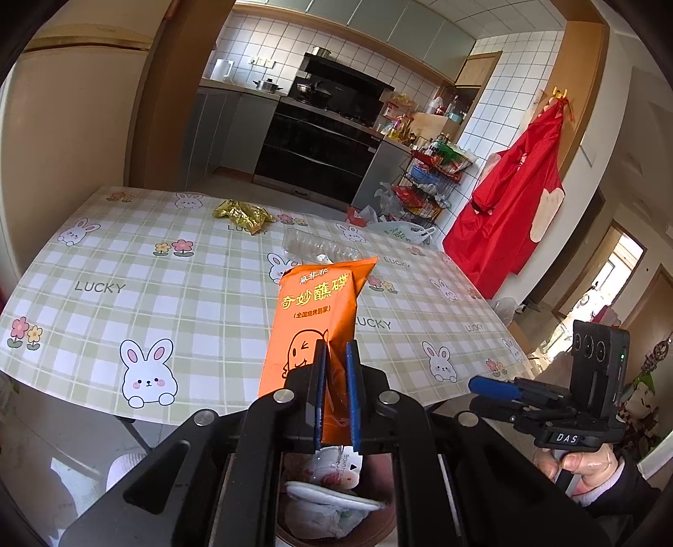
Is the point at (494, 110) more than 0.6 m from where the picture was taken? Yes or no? yes
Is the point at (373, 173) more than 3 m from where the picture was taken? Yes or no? no
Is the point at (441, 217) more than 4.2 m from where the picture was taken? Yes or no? no
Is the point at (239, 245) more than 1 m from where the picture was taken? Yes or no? no
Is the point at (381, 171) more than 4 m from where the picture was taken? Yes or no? no
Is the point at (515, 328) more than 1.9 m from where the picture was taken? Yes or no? no
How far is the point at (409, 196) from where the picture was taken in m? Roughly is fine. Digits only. 1.7
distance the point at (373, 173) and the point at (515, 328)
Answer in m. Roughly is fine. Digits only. 1.6
